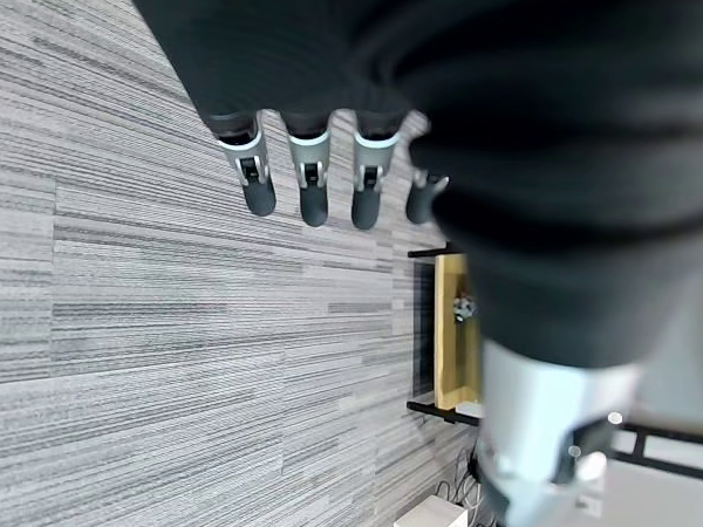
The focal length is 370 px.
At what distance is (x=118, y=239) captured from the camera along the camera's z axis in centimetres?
61.6

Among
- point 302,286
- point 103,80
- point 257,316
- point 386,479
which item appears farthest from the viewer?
point 386,479

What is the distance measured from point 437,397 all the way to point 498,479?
3.929ft

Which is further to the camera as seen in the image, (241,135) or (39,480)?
(39,480)

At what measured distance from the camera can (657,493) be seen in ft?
4.667

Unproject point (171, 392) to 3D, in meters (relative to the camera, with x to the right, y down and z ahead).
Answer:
(-0.321, 0.233, 0.664)

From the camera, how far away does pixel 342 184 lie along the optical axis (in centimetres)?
103.8

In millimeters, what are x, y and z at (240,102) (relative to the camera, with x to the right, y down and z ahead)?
(-27, -39, 93)

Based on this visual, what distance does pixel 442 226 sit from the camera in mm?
67

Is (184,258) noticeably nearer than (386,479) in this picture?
Yes

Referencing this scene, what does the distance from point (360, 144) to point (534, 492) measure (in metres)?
0.121

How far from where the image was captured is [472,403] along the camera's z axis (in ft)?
4.058

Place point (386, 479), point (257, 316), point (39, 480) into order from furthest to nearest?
1. point (386, 479)
2. point (257, 316)
3. point (39, 480)

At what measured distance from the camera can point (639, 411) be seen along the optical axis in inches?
40.68

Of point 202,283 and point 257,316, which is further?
point 257,316

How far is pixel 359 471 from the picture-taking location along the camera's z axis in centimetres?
104.5

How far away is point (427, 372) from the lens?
1365 mm

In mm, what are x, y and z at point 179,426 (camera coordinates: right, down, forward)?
(-312, 299, 672)

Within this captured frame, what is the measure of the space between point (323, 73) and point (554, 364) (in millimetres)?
72

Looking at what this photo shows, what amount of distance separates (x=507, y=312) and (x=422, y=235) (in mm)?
1336

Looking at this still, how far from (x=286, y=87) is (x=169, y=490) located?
30.83 inches

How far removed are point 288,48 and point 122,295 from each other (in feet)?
2.155

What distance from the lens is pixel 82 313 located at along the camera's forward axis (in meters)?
0.573
